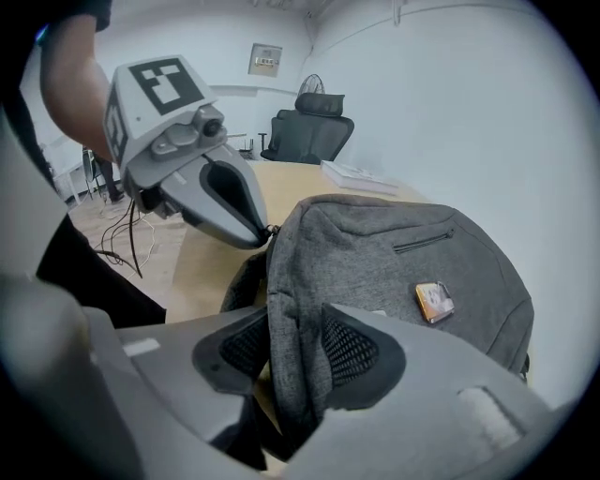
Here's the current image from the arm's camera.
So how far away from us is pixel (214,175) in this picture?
The camera is 12.6 centimetres from pixel (214,175).

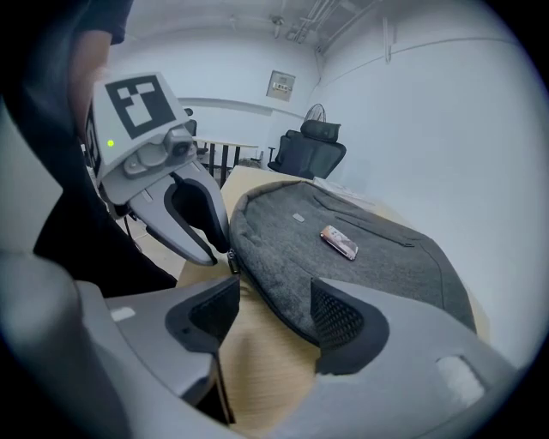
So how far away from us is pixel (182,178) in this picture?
The camera is 12.0 centimetres from pixel (182,178).

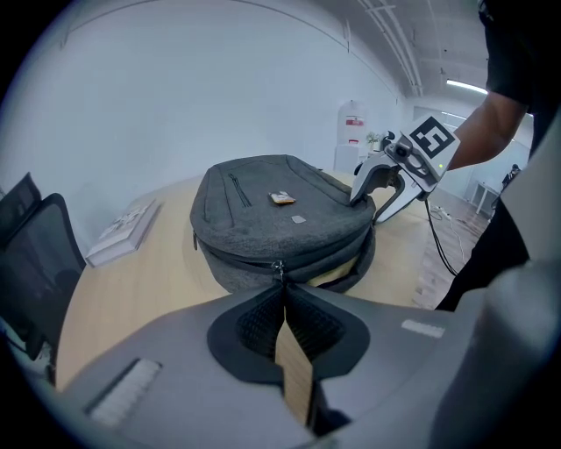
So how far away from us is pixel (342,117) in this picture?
The camera is 103.0 centimetres from pixel (342,117).

